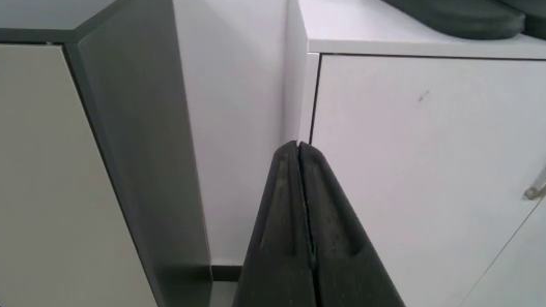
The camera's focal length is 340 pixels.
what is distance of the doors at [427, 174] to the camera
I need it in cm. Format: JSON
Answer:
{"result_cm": 31.6}
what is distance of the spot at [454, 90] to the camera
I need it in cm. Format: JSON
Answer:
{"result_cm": 26.4}
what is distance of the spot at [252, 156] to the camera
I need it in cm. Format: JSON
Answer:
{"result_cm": 64.5}
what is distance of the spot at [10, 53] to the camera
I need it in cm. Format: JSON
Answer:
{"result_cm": 24.8}
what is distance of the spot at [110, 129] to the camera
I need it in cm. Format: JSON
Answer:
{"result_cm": 30.2}
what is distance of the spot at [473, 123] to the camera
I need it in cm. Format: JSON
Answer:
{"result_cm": 28.2}
